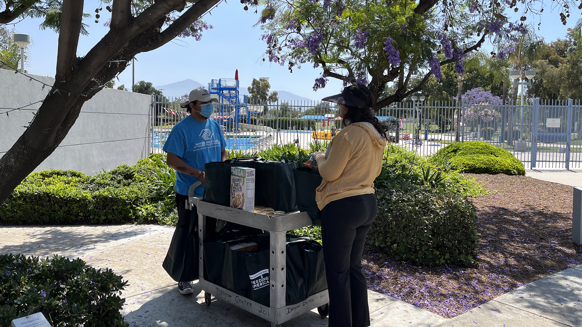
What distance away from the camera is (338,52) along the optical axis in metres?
7.75

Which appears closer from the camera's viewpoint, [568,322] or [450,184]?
[568,322]

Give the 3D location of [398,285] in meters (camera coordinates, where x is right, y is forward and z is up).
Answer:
(1.10, 4.40, -1.26)

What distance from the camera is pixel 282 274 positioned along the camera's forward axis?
3.18m

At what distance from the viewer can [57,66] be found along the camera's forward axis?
282 centimetres

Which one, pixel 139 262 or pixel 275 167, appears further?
pixel 139 262

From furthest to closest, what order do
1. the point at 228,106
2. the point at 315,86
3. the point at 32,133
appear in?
the point at 228,106 > the point at 315,86 > the point at 32,133

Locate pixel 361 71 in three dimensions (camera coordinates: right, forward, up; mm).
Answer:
(1275, 7797, 1671)

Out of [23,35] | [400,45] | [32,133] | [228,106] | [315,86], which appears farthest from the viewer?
[228,106]

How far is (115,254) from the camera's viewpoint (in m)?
5.25

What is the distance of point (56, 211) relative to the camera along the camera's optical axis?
277 inches

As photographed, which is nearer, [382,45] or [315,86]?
[382,45]

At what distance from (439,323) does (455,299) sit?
24.9 inches

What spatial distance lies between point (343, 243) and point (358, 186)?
0.41 metres

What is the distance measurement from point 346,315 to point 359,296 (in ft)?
0.79

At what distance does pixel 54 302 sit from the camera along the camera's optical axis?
243cm

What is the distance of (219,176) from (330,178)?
3.41ft

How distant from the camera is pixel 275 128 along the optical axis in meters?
17.1

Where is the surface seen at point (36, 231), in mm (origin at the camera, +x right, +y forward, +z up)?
(-3887, 6547, -1034)

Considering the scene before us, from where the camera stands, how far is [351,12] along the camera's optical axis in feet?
22.6

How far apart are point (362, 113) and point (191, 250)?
6.48 feet

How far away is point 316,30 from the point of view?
7.70 meters

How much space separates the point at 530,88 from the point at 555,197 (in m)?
44.6
